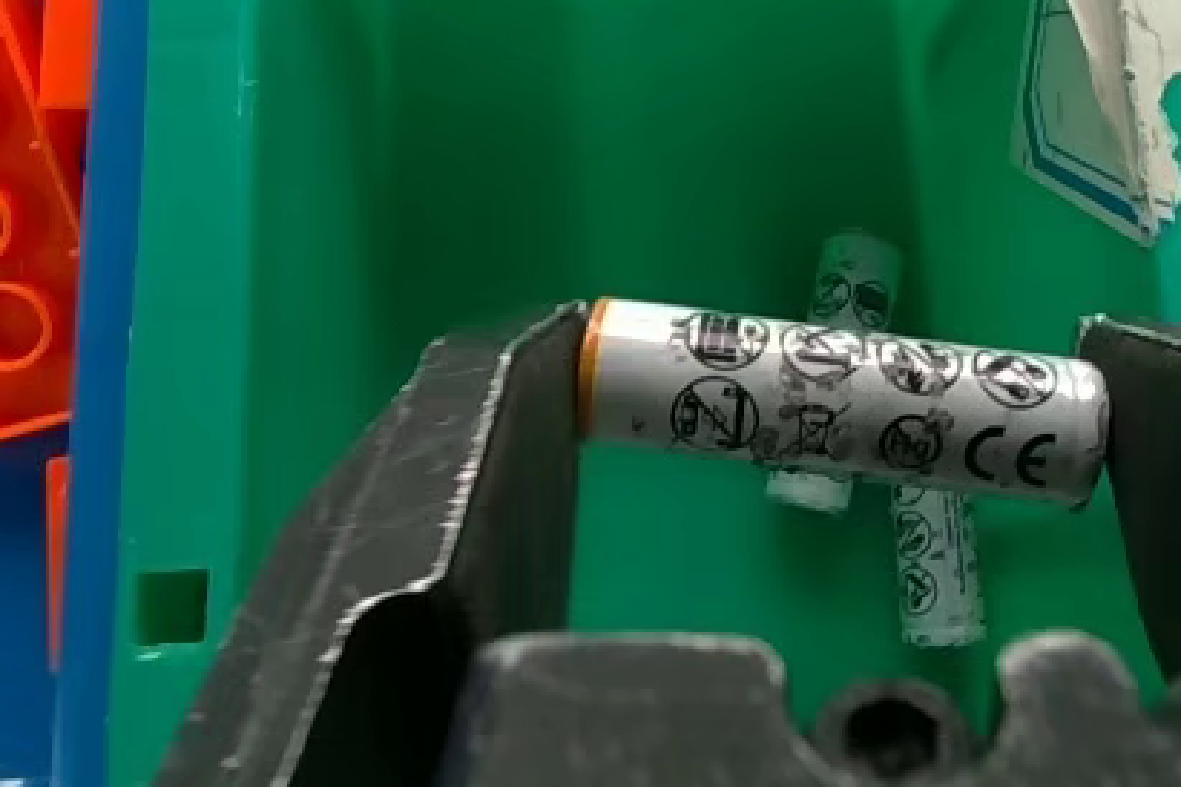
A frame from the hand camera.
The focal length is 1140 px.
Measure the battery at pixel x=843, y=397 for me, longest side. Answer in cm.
approximately 4.8 cm

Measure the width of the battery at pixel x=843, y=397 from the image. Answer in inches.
approximately 0.5 in

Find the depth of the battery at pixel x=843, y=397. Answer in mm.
approximately 104 mm

